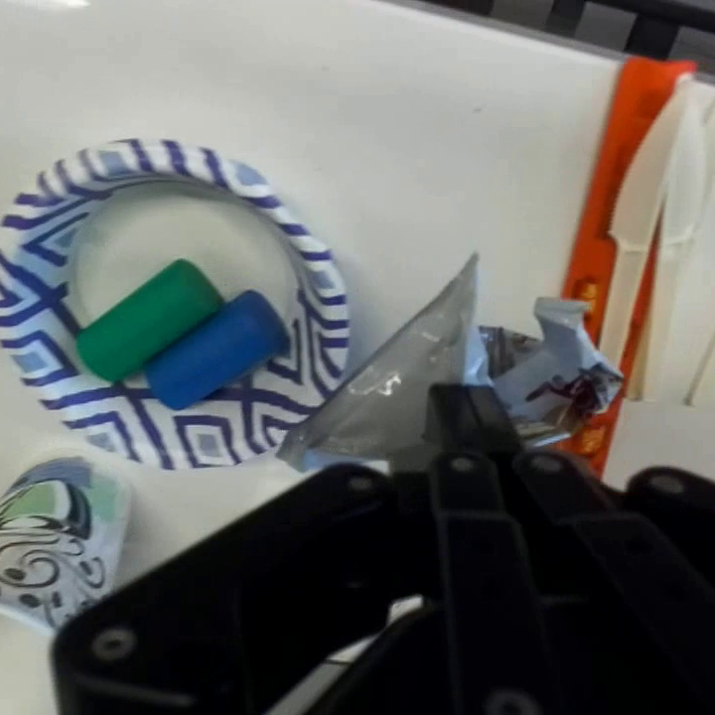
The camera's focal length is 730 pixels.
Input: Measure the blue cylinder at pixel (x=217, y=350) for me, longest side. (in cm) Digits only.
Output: 6.7
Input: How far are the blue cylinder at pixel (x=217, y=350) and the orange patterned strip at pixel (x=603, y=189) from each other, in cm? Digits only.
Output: 17.3
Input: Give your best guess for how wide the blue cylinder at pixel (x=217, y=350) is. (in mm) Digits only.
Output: 29
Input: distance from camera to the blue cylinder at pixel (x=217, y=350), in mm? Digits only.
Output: 317
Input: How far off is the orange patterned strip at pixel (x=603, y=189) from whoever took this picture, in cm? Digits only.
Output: 29.6
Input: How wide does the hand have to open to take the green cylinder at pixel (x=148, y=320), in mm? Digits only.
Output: 28
